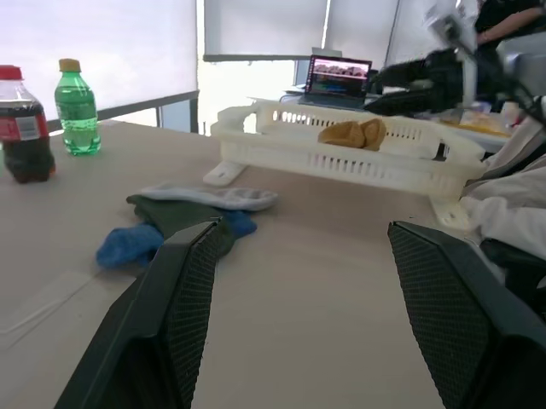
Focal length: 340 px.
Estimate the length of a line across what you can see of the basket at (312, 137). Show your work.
Physical size ≈ 35.3 cm
Edges: (218, 115), (477, 177)
Size in pixels = sqrt((477 - 218)^2 + (177 - 115)^2) = 266 px
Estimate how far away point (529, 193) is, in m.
0.71
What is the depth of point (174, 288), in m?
0.07
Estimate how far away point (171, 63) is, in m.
1.24
